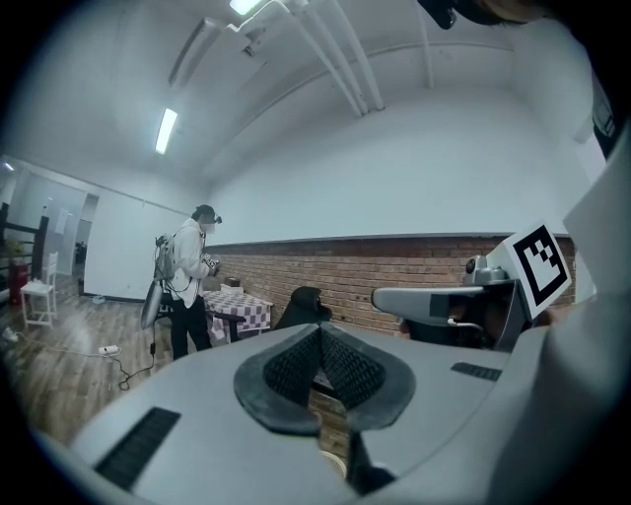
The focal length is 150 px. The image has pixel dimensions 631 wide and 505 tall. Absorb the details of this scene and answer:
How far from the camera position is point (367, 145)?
1149 mm

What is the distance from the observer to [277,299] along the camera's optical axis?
1.547m

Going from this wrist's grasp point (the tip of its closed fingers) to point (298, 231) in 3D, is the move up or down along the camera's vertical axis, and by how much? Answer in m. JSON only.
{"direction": "up", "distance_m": 0.229}

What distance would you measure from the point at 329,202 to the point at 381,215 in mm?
457

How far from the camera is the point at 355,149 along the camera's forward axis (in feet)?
3.952

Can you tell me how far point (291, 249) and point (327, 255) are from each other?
1.464 feet

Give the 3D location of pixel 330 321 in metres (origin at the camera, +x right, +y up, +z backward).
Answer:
(0.117, -0.604, -1.189)

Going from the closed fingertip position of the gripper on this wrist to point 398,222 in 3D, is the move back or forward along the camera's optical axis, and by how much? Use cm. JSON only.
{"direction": "forward", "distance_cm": 82.0}

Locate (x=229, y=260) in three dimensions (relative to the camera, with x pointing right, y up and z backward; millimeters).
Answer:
(-1457, -182, -2266)

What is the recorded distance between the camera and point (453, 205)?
74.7 centimetres

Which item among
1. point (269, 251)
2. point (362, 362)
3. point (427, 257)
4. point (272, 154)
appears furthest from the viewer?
point (272, 154)

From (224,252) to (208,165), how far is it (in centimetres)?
201.9

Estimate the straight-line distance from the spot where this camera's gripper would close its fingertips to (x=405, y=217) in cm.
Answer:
103.1

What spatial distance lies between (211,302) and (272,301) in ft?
2.085

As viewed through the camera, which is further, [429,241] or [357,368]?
[429,241]

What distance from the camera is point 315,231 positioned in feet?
4.203

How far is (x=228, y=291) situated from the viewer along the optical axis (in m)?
1.676

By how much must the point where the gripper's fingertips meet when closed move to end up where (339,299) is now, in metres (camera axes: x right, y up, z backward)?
(0.180, -0.356, -1.082)

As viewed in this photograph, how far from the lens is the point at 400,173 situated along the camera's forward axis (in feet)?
3.164

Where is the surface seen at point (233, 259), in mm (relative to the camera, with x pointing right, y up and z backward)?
(-1336, -159, -2194)

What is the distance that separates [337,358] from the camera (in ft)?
0.262

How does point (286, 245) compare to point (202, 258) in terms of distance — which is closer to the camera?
point (202, 258)

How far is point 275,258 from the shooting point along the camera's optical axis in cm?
166.7

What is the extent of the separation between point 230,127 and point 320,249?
2.393 meters

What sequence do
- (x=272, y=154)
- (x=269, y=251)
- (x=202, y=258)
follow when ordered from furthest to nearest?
(x=272, y=154) > (x=269, y=251) > (x=202, y=258)

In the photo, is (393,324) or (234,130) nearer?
(393,324)

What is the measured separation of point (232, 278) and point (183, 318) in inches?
33.25
